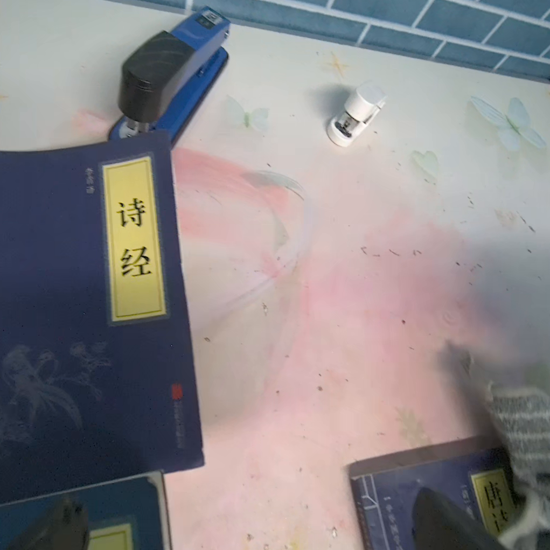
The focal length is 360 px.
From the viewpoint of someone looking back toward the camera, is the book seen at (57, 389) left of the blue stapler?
no
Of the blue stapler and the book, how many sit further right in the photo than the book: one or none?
one
